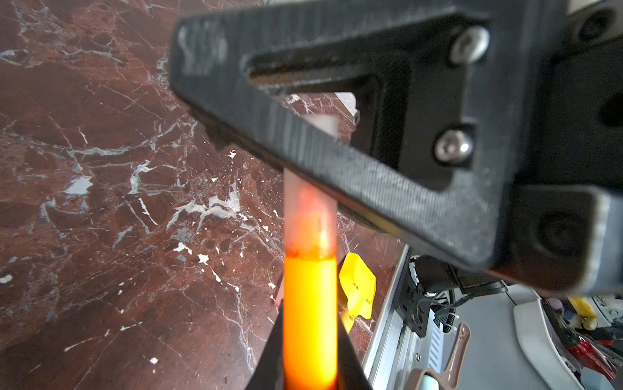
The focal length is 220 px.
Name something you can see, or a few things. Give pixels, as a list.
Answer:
- pale pen cap (310,215)
- orange pen (310,321)

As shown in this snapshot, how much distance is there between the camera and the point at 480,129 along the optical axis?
0.161ft

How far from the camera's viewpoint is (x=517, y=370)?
1.530 feet

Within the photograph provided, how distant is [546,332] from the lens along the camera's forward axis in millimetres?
488

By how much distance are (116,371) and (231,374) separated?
0.09 meters

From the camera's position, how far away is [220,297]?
0.728ft

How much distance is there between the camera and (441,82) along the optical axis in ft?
0.18

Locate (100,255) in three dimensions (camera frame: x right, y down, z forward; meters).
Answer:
(-0.179, 0.049, 0.185)

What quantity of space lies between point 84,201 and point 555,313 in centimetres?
92.8

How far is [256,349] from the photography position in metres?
0.22

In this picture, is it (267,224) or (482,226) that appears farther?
(267,224)

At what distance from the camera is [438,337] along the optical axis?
0.37m

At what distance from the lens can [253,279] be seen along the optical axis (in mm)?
248

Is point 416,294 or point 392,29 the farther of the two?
point 416,294

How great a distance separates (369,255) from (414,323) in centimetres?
11.4

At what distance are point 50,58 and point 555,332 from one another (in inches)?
39.73

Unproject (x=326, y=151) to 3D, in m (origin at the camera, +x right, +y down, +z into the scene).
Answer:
(0.004, -0.009, 0.049)

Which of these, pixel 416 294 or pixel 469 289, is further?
pixel 416 294
